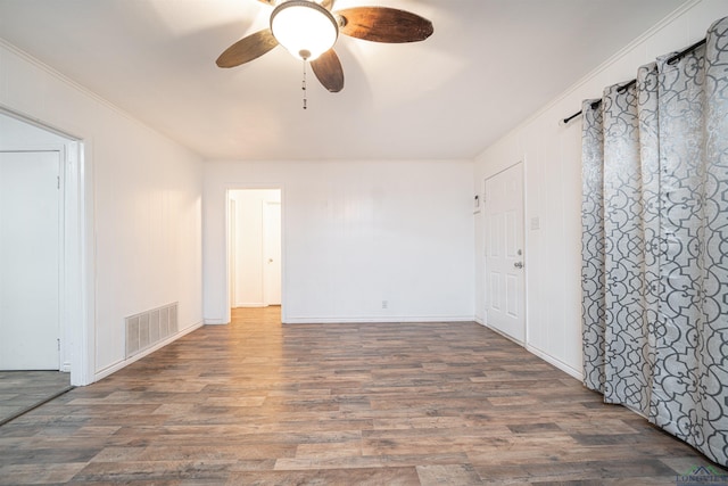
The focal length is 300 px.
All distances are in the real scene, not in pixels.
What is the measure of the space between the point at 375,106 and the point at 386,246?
2221mm

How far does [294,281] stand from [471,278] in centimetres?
269

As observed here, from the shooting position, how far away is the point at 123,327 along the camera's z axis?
115 inches

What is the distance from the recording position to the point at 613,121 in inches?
81.3

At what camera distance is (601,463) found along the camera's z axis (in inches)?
62.0

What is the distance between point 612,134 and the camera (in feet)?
6.79

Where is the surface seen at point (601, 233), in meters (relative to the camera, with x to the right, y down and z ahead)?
(1.75, -0.07, 2.23)

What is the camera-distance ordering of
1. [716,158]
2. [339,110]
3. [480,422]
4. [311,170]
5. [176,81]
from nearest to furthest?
[716,158] → [480,422] → [176,81] → [339,110] → [311,170]

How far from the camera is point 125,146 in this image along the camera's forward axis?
296 centimetres

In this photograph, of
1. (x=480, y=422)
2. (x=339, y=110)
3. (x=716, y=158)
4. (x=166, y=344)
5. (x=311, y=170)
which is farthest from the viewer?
(x=311, y=170)

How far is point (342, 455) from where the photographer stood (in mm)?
1640

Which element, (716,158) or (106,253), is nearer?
(716,158)

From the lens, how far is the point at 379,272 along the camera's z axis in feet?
15.1

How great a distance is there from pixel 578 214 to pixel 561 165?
493mm

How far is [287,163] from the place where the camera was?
15.0 feet

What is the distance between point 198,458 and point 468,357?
2.41 m

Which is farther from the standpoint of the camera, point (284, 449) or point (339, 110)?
point (339, 110)

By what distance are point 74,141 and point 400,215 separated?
12.0ft

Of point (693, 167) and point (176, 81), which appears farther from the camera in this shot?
point (176, 81)

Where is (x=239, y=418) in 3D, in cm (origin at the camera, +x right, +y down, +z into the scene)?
(-83, 116, 201)

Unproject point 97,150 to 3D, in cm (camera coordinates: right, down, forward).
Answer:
(-232, -80, 263)

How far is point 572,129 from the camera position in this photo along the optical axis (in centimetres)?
258

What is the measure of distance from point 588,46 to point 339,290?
12.4 feet
